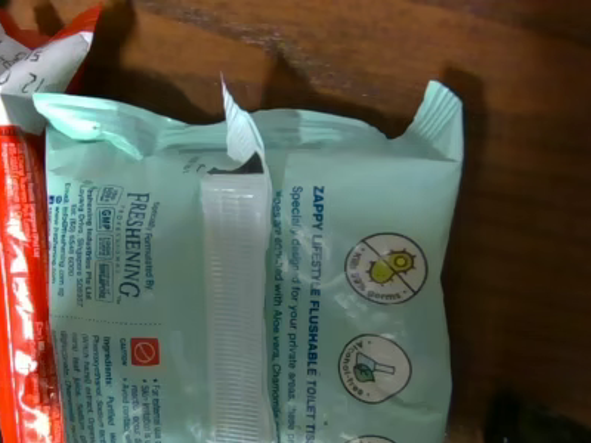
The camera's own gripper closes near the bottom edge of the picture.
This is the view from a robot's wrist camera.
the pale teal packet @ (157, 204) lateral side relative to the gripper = left
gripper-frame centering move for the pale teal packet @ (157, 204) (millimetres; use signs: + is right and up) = [-13, 45]
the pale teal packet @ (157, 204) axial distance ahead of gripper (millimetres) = 10
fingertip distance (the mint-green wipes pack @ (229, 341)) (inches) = 1.0
